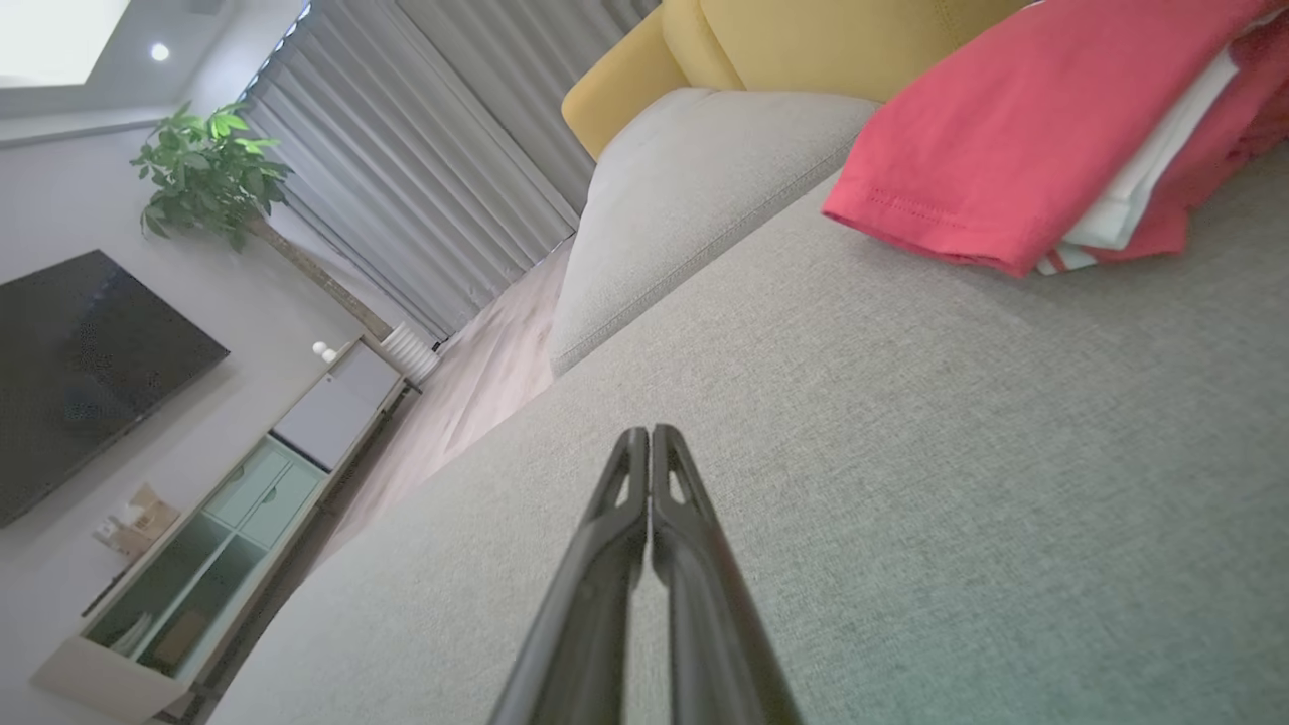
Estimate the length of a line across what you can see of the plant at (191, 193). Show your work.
Real span ~ 74.7 cm
Edges: (156, 232), (247, 135)
Span in the image = sqrt((247 - 156)**2 + (232 - 135)**2) = 133 px
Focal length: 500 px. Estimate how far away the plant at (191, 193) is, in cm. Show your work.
Depth = focal length * real span / span in the image = 500 * 74.7 / 133 = 280.8 cm
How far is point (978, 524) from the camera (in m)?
0.149
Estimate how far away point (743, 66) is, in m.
1.241
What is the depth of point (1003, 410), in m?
0.166
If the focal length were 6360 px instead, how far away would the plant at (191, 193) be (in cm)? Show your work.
Depth = focal length * real span / span in the image = 6360 * 74.7 / 133 = 3572.1 cm
